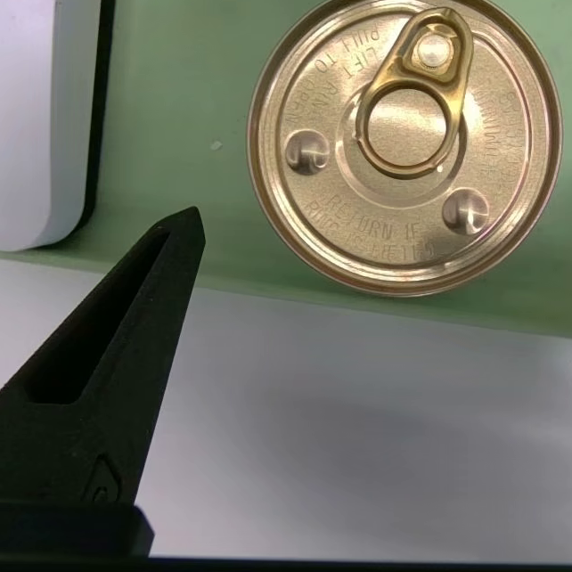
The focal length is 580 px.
Which object is smaller, the gold tin lid near (x=406, y=136) or the gold pull-tab lid near (x=426, y=65), in terms of real physical size?
the gold pull-tab lid
Which way must the gold pull-tab lid near (x=426, y=65) move to be centred horizontally in the photo, right or left?
left
Camera directions only: what left/right, up/down and forward/back move takes the gold tin lid near (x=406, y=136) to the gold pull-tab lid near (x=426, y=65)?
right 4 mm, up 14 mm, back 1 mm
